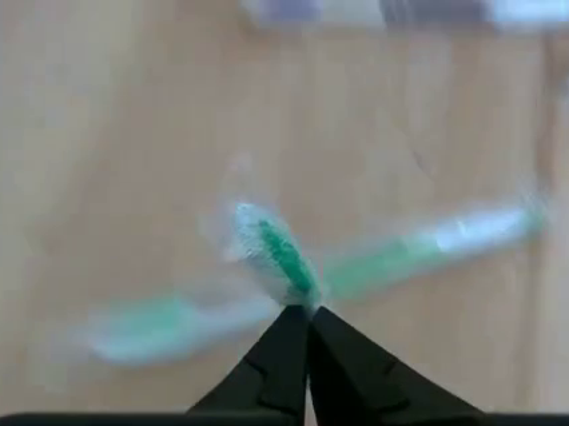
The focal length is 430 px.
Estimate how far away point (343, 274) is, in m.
0.167
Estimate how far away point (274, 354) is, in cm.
7.7
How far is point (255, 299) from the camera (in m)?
0.159
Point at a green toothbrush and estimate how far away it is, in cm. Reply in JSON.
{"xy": [279, 258], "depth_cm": 16.3}
